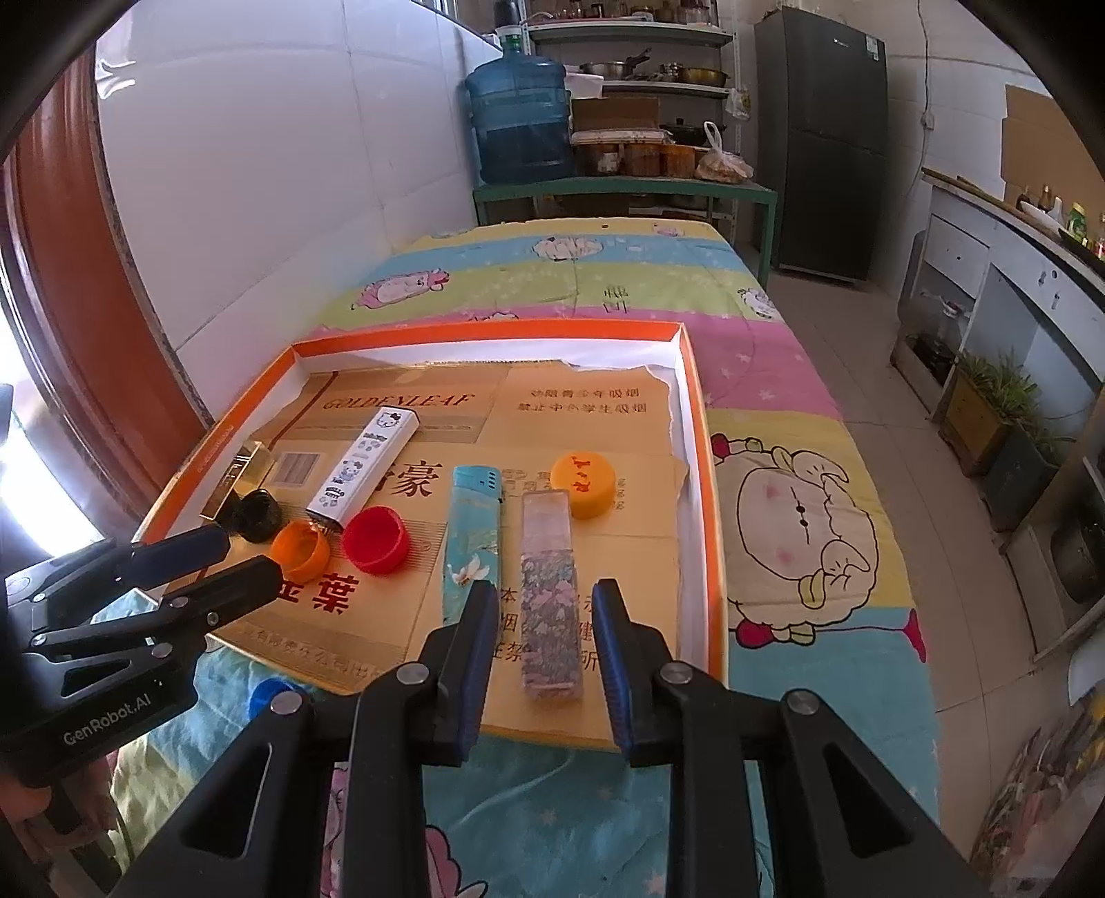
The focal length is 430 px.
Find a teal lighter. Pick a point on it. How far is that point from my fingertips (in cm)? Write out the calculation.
Where the fingertips would meet: pixel (552, 599), depth ≈ 12.9 cm
Teal lighter: pixel (477, 484), depth ≈ 18.7 cm
Forward = object depth − fingertip depth = 18.7 − 12.9 = 5.8 cm
Right of the fingertips ≈ -3.3 cm
Down from the fingertips ≈ -3.6 cm
Total distance = √(forward² + right² + down²) = √(5.8² + (-3.3)² + (-3.6)²) = 7.6 cm
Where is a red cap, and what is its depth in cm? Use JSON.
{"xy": [373, 541], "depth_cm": 18.2}
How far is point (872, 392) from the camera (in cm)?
104.6
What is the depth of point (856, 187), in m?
1.248
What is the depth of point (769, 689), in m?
0.128
